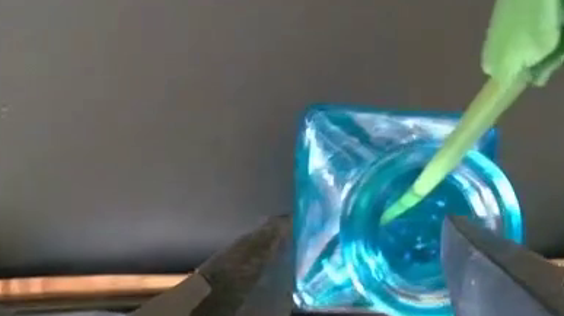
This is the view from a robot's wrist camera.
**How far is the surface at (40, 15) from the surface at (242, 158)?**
That's roughly 0.111 meters.

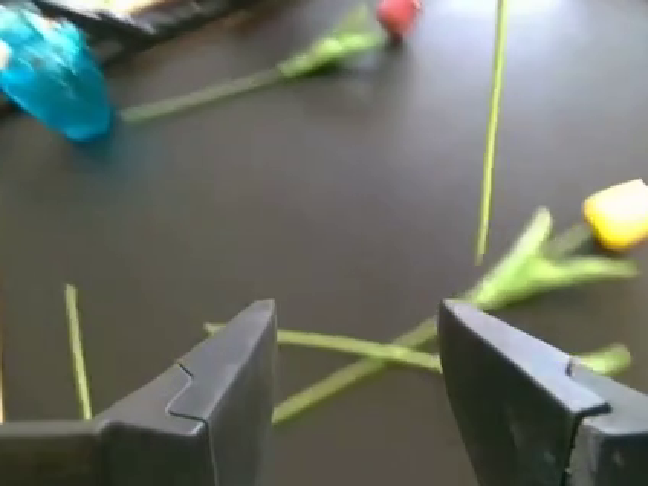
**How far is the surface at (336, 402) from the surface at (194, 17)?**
That's roughly 0.463 meters.

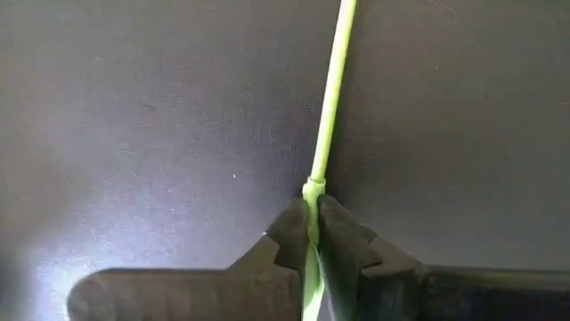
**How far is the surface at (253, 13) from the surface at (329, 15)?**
That's roughly 0.020 meters.

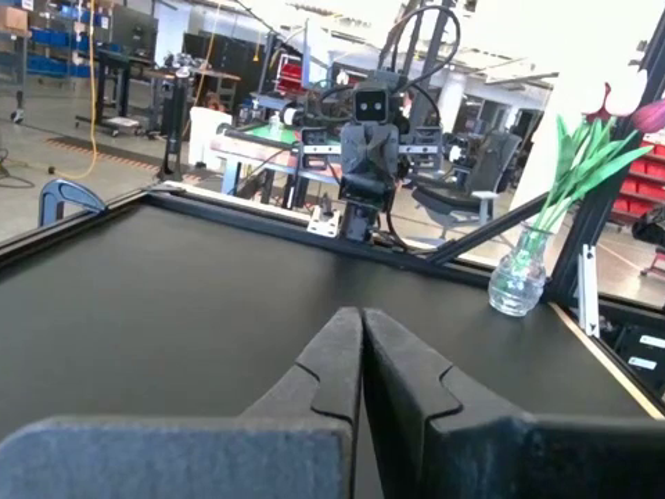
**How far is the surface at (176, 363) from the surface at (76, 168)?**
That's roughly 4.157 meters.

